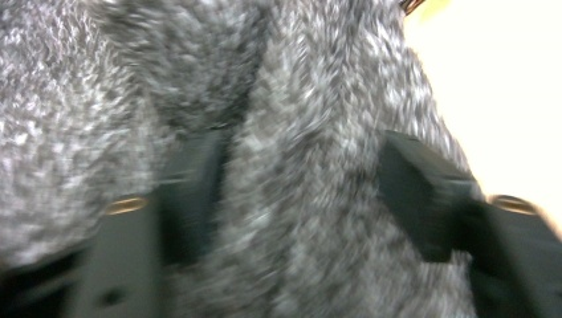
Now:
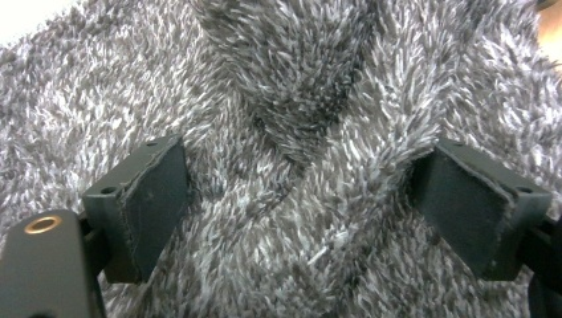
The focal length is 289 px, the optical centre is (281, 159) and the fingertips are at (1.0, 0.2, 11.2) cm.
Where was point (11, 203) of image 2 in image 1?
out of view
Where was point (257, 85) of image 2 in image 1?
[167, 87]
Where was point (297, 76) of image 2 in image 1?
[205, 77]
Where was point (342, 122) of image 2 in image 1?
[248, 118]
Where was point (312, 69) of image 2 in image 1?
[217, 70]
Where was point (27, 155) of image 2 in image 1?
out of view
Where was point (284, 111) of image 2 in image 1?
[196, 112]
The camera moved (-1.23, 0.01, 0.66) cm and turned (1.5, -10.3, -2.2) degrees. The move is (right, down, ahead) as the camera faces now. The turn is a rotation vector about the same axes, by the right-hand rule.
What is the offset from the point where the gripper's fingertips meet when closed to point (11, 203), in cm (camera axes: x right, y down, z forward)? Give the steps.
Match in image 1: out of view, so can't triangulate
Depth by eye: about 10.9 cm
Right of the camera = (x - centre x) * depth / focal length = (11 - 281) * 10.9 / 289 = -10.2 cm
Down from the camera = (y - centre y) * depth / focal length = (203 - 159) * 10.9 / 289 = 1.7 cm
Offset = (right, down, depth) - fingertips = (-10.2, 1.7, 10.9) - (1.0, 0.2, 11.2) = (-11.2, 1.5, -0.3) cm
Between the fingers? no
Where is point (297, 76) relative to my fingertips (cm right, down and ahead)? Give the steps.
Match in image 1: (205, 77)
Lens distortion: small
Without the rotation = (205, 77) rotated by (-1.5, 10.3, 2.2) degrees = (262, 86)
Disparity in x = 262 - 297 = -35 px
Pixels from centre = 262 - 281 = -19 px
Depth = (focal length * move right - pixels from centre * move ahead) / disparity = (289 * (-1.23) - (-19) * 0.66) / (-35) = (-355.47 - (-12.54)) / (-35) = -342.93 / (-35) = 9.8 cm
Right of the camera = (x - centre x) * depth / focal length = (297 - 281) * 9.8 / 289 = 0.5 cm
Down from the camera = (y - centre y) * depth / focal length = (76 - 159) * 9.8 / 289 = -2.8 cm
Offset = (right, down, depth) - fingertips = (0.5, -2.8, 9.8) - (1.0, 0.2, 11.2) = (-0.5, -3.0, -1.4) cm
Between the fingers? no
